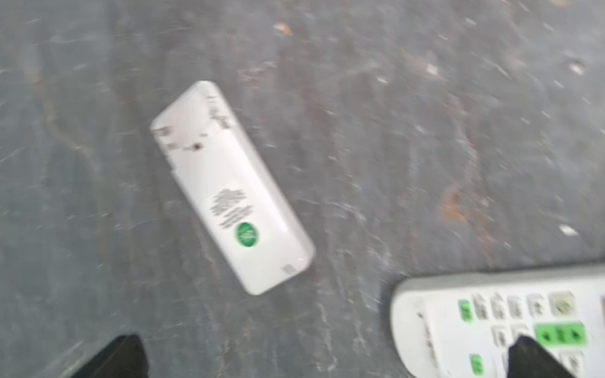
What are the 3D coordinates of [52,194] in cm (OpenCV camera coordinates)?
(-20.4, 0.2, 32.9)

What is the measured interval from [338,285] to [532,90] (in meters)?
0.158

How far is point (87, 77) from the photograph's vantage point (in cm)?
28.4

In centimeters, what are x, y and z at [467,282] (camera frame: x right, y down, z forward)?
(9.2, 4.7, 21.5)

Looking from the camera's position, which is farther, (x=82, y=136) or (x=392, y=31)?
(x=82, y=136)

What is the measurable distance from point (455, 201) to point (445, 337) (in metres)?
0.072

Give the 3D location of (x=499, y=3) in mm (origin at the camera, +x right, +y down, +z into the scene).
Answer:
(100, -88, 180)

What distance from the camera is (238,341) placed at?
0.302m

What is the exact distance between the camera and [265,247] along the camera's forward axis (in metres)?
0.249

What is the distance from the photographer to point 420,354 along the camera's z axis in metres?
0.232

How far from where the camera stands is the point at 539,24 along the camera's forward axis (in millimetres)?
177

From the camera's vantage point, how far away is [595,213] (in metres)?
0.193

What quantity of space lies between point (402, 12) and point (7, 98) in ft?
1.040

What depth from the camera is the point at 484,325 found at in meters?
0.213

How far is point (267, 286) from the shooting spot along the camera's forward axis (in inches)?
10.27

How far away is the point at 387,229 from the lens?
0.774 ft

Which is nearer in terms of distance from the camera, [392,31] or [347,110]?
[392,31]

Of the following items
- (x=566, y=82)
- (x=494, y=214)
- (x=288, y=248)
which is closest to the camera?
(x=566, y=82)

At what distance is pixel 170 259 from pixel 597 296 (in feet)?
0.888

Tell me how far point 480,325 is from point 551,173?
86mm

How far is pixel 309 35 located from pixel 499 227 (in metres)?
0.149

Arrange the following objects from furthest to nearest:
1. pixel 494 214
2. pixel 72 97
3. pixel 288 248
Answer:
pixel 72 97
pixel 288 248
pixel 494 214

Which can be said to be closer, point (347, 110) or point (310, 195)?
point (347, 110)
